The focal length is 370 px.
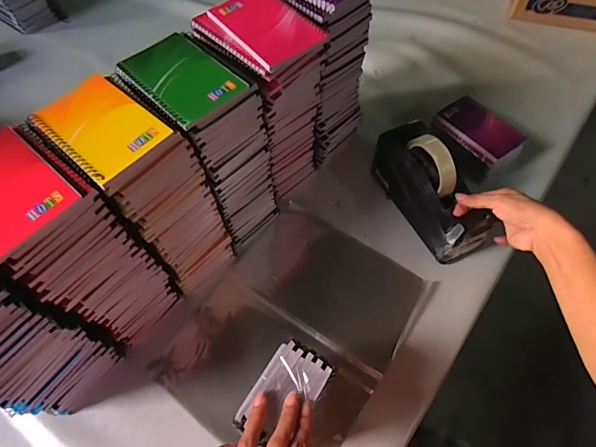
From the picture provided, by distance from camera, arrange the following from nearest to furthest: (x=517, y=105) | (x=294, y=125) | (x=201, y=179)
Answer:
(x=201, y=179) → (x=294, y=125) → (x=517, y=105)

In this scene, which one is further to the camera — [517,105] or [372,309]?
[517,105]

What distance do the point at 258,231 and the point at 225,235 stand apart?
8.1 cm

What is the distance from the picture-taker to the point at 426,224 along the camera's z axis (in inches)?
21.36

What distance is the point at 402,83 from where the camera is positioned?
0.76 m

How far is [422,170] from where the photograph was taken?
0.53 m

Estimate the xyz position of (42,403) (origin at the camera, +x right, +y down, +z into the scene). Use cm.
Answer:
(-28.6, 20.2, 41.6)

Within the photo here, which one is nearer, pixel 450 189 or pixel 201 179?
pixel 201 179

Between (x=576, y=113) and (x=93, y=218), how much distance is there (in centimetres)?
77.6

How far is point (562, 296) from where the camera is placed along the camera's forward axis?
38.9 centimetres

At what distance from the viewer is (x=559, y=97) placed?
67.5cm

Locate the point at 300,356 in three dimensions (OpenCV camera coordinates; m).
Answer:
(0.003, 0.132, 0.368)

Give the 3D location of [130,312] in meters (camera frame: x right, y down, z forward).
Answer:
(-0.208, 0.111, 0.463)

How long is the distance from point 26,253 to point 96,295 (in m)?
0.10

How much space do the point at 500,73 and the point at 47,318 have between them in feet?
2.76

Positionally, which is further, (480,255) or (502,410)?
(502,410)

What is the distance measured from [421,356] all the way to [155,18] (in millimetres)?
905

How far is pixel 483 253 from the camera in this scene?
563 mm

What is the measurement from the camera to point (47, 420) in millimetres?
458

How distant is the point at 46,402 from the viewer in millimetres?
420

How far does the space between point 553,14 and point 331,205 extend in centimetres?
66.4

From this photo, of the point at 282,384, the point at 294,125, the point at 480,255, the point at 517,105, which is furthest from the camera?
the point at 517,105

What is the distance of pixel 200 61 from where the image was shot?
40.3 centimetres
